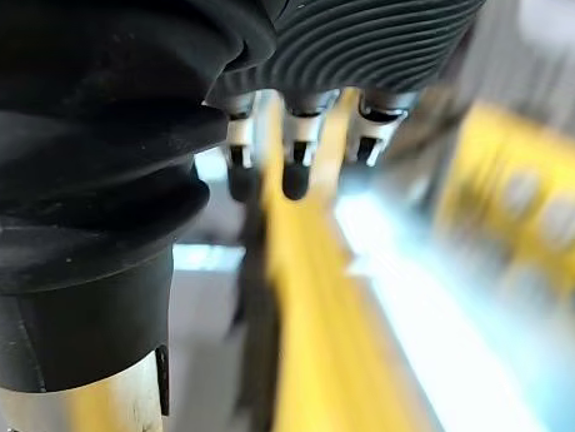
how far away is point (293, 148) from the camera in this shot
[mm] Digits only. 168
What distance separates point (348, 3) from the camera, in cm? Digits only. 8.1
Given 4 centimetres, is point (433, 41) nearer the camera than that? no
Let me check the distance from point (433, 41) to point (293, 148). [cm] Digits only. 7.6
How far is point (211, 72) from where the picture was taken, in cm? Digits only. 6.4
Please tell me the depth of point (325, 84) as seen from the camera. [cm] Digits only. 11.2
